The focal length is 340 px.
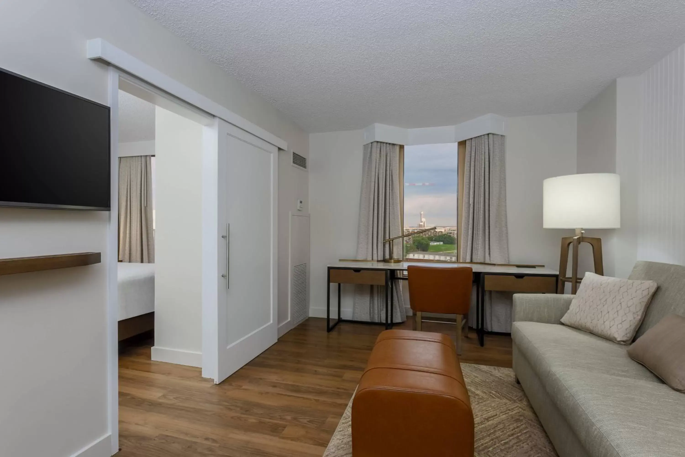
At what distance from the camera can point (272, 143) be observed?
133 inches

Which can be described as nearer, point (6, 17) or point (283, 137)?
point (6, 17)

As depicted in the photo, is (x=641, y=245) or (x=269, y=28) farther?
(x=641, y=245)

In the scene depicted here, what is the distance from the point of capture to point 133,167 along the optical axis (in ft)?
17.6

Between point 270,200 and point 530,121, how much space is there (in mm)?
3000

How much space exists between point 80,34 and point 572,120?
4.31m

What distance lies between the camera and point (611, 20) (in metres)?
2.07

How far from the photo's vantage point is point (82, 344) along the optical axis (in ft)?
5.33

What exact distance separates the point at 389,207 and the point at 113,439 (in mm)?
3334

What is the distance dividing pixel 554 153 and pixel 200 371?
13.6ft

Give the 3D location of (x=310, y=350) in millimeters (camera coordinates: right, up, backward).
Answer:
(-300, -1142, -3217)

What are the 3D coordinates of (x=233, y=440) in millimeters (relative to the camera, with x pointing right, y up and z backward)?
(-589, -1140, -1851)

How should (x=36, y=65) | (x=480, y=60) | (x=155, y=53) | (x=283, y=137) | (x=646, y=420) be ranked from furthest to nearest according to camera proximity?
1. (x=283, y=137)
2. (x=480, y=60)
3. (x=155, y=53)
4. (x=36, y=65)
5. (x=646, y=420)

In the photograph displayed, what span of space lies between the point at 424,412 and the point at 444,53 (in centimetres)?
230

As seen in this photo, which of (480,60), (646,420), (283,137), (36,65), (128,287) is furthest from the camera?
(283,137)

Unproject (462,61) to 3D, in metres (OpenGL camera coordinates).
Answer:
(0.90, 1.25, -2.58)

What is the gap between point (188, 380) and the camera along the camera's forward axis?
2.60 meters

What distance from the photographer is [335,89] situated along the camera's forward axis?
311cm

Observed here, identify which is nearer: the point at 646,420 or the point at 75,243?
the point at 646,420

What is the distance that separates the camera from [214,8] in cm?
195

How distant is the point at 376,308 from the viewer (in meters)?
4.16

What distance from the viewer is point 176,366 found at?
287 centimetres

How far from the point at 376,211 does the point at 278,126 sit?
5.01 feet
